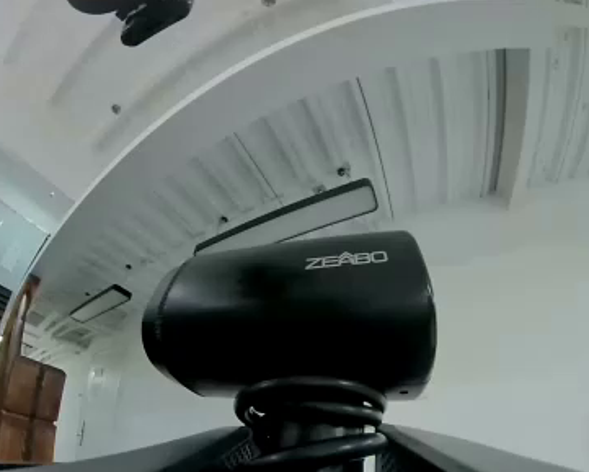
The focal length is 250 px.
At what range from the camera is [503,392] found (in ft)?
2.580

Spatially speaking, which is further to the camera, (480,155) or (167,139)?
(480,155)

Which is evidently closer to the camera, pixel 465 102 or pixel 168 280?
pixel 168 280

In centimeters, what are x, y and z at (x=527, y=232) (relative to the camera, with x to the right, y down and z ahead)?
(152.1, -12.3, 126.1)

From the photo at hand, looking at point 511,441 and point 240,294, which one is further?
point 511,441

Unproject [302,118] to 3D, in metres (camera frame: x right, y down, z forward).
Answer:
(0.037, -0.642, 1.351)

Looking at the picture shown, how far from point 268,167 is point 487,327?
1.575 meters

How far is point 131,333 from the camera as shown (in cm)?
257.9

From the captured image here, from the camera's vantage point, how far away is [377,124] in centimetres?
134.6

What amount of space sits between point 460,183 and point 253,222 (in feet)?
4.649

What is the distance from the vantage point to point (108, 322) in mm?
2812

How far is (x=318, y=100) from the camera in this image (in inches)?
50.32

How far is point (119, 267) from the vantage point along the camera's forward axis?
2217 mm

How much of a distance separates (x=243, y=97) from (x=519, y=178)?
1630 millimetres

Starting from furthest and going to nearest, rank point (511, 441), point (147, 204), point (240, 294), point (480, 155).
point (147, 204), point (480, 155), point (511, 441), point (240, 294)

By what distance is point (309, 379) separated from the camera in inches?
3.13

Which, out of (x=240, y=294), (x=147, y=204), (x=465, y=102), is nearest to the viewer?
(x=240, y=294)

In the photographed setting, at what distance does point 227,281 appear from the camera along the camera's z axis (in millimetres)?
102

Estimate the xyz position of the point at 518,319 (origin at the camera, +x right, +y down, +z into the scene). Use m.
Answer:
(1.217, 0.376, 0.978)

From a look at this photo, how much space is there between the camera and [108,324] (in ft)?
9.210

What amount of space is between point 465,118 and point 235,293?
5.510ft

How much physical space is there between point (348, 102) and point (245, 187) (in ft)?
2.628

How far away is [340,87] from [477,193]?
122.8cm
